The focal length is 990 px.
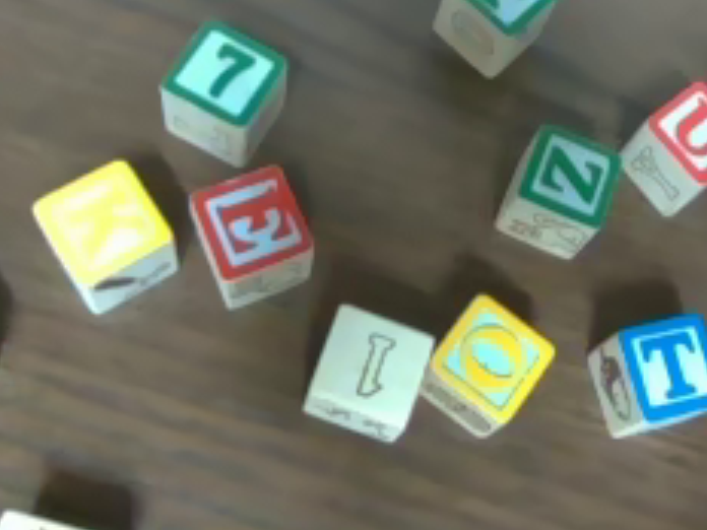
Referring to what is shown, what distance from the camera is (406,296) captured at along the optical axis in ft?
1.082

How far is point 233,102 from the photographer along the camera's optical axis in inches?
12.26

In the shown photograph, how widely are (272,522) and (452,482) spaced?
57mm

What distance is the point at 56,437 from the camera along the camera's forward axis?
304 mm

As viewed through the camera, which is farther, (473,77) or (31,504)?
(473,77)

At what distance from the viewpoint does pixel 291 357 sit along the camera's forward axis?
319 millimetres

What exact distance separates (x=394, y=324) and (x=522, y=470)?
0.067 metres

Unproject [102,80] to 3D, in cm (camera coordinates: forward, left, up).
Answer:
(34.3, 8.3, 6.2)

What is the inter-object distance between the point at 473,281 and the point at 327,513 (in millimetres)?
90

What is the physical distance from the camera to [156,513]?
0.986ft

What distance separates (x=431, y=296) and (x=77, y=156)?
0.407 feet

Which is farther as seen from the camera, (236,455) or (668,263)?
(668,263)

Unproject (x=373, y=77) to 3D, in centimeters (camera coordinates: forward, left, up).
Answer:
(35.5, -0.8, 6.7)

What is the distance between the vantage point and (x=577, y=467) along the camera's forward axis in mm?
317

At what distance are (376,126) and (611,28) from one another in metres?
0.103

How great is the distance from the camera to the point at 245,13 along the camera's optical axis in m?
0.357

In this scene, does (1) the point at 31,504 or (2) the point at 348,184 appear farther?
(2) the point at 348,184

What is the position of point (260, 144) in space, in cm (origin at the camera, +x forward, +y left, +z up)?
(34.2, 3.0, 4.1)

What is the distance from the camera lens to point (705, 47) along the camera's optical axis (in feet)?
1.232

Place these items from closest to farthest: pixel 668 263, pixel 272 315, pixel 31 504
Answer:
pixel 31 504 < pixel 272 315 < pixel 668 263

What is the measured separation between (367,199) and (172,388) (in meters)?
0.089

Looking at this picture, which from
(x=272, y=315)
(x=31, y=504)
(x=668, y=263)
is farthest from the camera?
(x=668, y=263)

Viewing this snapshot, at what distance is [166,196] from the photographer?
333mm
